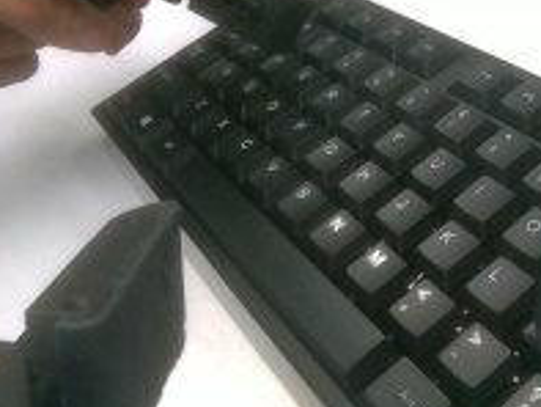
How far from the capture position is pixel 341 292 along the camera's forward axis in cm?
17.0

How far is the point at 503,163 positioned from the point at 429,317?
0.057m

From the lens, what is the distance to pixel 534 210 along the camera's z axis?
165 mm

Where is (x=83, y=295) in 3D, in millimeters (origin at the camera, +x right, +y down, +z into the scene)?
(-22, 11, 73)

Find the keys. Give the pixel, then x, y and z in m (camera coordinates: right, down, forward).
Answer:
[407, 207], at (0.042, 0.001, 0.180)

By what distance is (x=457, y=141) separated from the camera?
0.191 meters

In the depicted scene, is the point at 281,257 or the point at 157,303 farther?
the point at 281,257

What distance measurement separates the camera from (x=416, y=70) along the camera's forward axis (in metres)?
0.226

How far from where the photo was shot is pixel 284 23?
0.197 meters

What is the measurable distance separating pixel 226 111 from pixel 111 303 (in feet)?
0.593

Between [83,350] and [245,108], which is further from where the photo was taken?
[245,108]

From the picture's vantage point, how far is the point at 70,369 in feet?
0.222

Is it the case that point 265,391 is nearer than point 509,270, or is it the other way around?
point 509,270

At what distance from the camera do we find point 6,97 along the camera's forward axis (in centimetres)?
34.5

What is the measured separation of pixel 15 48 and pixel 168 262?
0.561 ft

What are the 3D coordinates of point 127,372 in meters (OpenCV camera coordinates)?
(-0.017, 0.021, 0.075)

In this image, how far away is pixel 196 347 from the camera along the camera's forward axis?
19.7 centimetres

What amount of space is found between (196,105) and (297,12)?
0.240 ft
